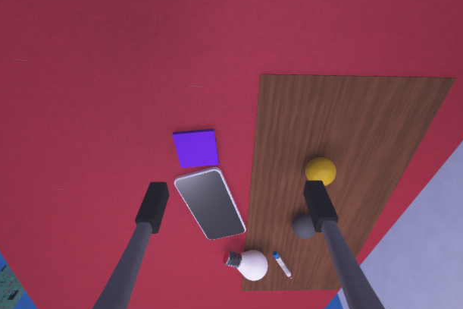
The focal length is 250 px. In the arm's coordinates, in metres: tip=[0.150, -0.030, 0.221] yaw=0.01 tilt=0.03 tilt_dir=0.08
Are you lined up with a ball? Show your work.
Ball: at (320, 170)
Where the gripper would land: (229, 67)
Offset right in the picture: about 0.115 m
Offset up in the picture: about -0.121 m
Picture right, in the arm's axes = (cos(yaw), sin(yaw)) = (cos(0.01), sin(0.01)) = (1.000, 0.010)
Picture up, in the arm's axes = (-sin(yaw), cos(yaw)) = (-0.010, 1.000)
Move = offset right * picture right + offset up * picture up = 0.115 * (1.000, 0.010) + (-0.121) * (-0.010, 1.000) = (0.116, -0.120) m
New position = tip + move = (0.150, -0.030) + (0.116, -0.120) = (0.266, -0.150) m
Distance to move = sqrt(0.116^2 + (-0.120)^2) = 0.167 m
Lined up (within 0.02 m)? 0.167 >= 0.02, so no
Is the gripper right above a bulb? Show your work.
Bulb: at (247, 263)
Where the gripper would land: (229, 67)
Offset right in the picture: about 0.024 m
Offset up in the picture: about -0.324 m
Picture right, in the arm's axes = (cos(yaw), sin(yaw)) = (cos(0.01), sin(0.01)) = (1.000, 0.010)
Picture up, in the arm's axes = (-sin(yaw), cos(yaw)) = (-0.010, 1.000)
Move = offset right * picture right + offset up * picture up = 0.024 * (1.000, 0.010) + (-0.324) * (-0.010, 1.000) = (0.027, -0.324) m
New position = tip + move = (0.150, -0.030) + (0.027, -0.324) = (0.177, -0.354) m
Distance to move = sqrt(0.027^2 + (-0.324)^2) = 0.325 m
Lined up (within 0.02 m)? 0.325 >= 0.02, so no
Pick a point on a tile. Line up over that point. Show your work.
Tile: at (196, 147)
Where the gripper would land: (229, 67)
Offset right in the picture: about -0.046 m
Offset up in the picture: about -0.101 m
Picture right, in the arm's axes = (cos(yaw), sin(yaw)) = (cos(0.01), sin(0.01)) = (1.000, 0.010)
Picture up, in the arm's axes = (-sin(yaw), cos(yaw)) = (-0.010, 1.000)
Move = offset right * picture right + offset up * picture up = -0.046 * (1.000, 0.010) + (-0.101) * (-0.010, 1.000) = (-0.045, -0.101) m
New position = tip + move = (0.150, -0.030) + (-0.045, -0.101) = (0.105, -0.131) m
Distance to move = sqrt((-0.045)^2 + (-0.101)^2) = 0.111 m
Lined up before the move (within 0.02 m)? 0.111 >= 0.02, so no
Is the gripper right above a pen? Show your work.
Pen: at (282, 263)
Where the gripper would land: (229, 67)
Offset right in the picture: about 0.095 m
Offset up in the picture: about -0.374 m
Picture right, in the arm's axes = (cos(yaw), sin(yaw)) = (cos(0.01), sin(0.01)) = (1.000, 0.010)
Picture up, in the arm's axes = (-sin(yaw), cos(yaw)) = (-0.010, 1.000)
Move = offset right * picture right + offset up * picture up = 0.095 * (1.000, 0.010) + (-0.374) * (-0.010, 1.000) = (0.099, -0.373) m
New position = tip + move = (0.150, -0.030) + (0.099, -0.373) = (0.249, -0.403) m
Distance to move = sqrt(0.099^2 + (-0.373)^2) = 0.386 m
Lined up (within 0.02 m)? 0.386 >= 0.02, so no
